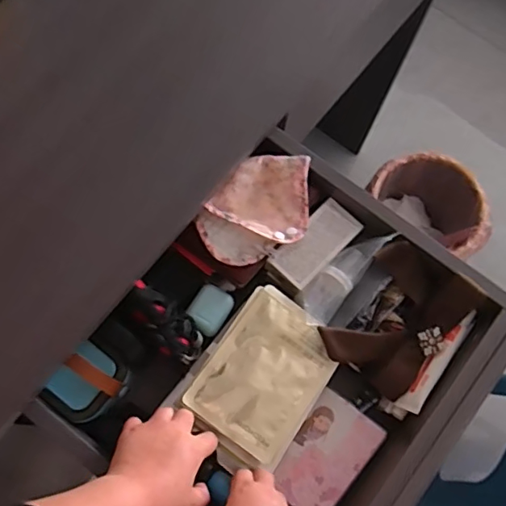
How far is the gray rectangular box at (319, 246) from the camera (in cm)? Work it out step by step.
Edge pixels: (276, 283), (347, 211)
Real size ≈ 12.0 cm
Size in the image = sqrt((347 - 276)^2 + (283 - 211)^2) = 101 px
Focal length ≈ 540 px
Depth = focal length * real size / size in the image = 540 * 12.0 / 101 = 64.2 cm
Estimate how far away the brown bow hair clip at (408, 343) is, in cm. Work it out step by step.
Edge pixels: (462, 277), (374, 392)
Real size ≈ 16.3 cm
Size in the image = sqrt((462 - 374)^2 + (392 - 277)^2) = 145 px
Depth = focal length * real size / size in the image = 540 * 16.3 / 145 = 60.7 cm
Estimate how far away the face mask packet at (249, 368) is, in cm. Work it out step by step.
Edge pixels: (306, 313), (220, 445)
Real size ≈ 17.3 cm
Size in the image = sqrt((306 - 220)^2 + (445 - 313)^2) = 158 px
Depth = focal length * real size / size in the image = 540 * 17.3 / 158 = 59.1 cm
